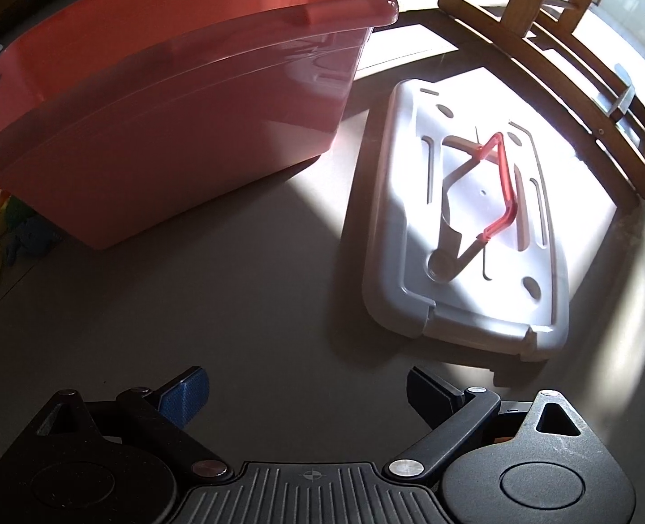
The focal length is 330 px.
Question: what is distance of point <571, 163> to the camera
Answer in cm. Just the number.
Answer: 34.1

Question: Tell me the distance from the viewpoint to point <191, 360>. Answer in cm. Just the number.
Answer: 21.7

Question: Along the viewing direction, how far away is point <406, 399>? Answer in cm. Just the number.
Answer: 21.9

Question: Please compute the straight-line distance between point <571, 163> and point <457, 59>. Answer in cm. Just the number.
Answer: 21.4

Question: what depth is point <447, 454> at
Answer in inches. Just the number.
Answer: 2.4

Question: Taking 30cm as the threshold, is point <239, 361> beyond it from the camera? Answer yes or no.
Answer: No

